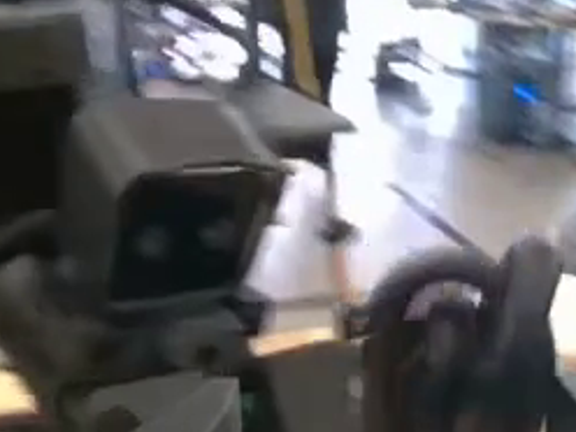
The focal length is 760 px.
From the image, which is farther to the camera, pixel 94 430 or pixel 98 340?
pixel 98 340

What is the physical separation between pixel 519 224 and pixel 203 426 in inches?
148.65

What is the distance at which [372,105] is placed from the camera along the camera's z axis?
601.6 centimetres

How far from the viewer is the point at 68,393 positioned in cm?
19.3

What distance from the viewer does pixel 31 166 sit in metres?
0.230

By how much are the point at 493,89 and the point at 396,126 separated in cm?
78.3

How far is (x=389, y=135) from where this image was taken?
213.83 inches

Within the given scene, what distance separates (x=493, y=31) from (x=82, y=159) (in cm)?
541.8

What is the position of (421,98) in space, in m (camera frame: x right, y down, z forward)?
(1.020, -0.878, 5.753)

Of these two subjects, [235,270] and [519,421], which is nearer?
[519,421]

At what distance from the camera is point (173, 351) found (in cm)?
19.7

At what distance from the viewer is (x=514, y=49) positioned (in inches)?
201.30

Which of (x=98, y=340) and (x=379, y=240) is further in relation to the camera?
(x=379, y=240)

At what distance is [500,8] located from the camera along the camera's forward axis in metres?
5.184

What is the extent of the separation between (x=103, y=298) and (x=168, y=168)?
41 millimetres

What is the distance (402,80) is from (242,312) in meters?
5.698

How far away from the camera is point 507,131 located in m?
5.111

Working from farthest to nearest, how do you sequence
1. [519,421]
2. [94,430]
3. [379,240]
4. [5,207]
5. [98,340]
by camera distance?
[379,240], [5,207], [98,340], [94,430], [519,421]

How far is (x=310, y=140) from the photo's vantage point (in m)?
1.107

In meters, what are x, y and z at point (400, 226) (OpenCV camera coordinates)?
(0.562, 0.056, 3.720)

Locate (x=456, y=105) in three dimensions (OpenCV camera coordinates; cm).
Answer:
(126.1, -81.2, 563.5)

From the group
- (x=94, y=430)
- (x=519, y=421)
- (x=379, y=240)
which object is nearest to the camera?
(x=519, y=421)

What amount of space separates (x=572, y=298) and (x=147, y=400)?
0.341 m
